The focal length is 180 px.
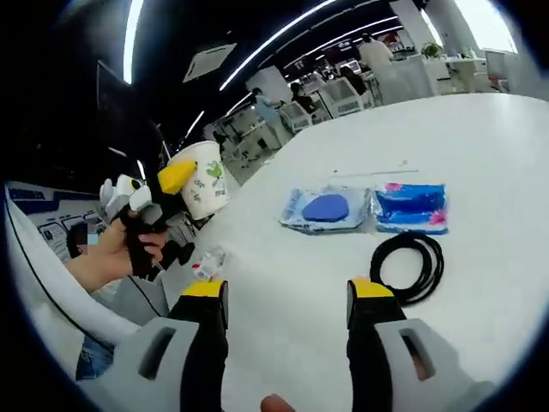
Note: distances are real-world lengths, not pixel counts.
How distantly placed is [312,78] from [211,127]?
354.6cm

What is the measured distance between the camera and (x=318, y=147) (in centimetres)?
72.3

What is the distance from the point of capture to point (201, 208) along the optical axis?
0.19 metres

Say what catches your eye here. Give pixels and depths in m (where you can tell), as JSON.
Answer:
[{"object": "blue disc", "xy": [323, 209], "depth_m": 0.376}, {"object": "black cable coil", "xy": [413, 266]}, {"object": "small clear packet", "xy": [206, 263]}, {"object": "white table", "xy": [283, 274], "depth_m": 0.312}, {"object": "blue pack", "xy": [410, 206], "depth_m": 0.243}]

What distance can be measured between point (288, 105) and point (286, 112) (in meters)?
0.15

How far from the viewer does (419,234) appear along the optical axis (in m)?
0.20

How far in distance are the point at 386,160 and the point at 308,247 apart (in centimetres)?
29.4

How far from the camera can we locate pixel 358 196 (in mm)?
345

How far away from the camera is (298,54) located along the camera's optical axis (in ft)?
14.05

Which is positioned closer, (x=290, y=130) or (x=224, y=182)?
(x=224, y=182)

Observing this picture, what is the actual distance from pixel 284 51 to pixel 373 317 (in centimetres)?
643.1

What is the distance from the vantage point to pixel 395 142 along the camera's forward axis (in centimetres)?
43.4

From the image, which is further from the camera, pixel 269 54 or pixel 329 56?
pixel 269 54

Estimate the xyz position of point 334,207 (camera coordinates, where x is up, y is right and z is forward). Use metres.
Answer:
(-0.013, 0.103, 0.362)

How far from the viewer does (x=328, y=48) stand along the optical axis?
227.6cm

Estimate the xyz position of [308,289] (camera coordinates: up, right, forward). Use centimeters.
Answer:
(-13.9, 3.9, 25.8)

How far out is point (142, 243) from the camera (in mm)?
189

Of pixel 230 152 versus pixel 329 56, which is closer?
pixel 329 56
